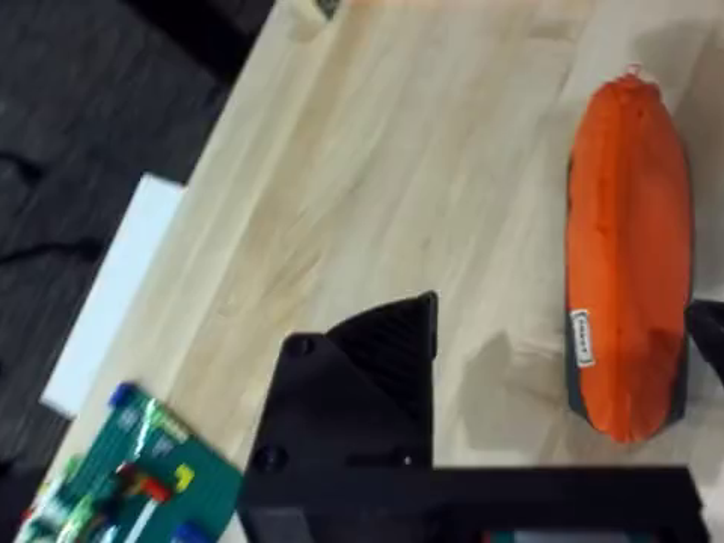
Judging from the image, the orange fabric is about 23 cm long.
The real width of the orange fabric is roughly 8 cm.
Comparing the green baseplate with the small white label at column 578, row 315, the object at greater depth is the green baseplate.
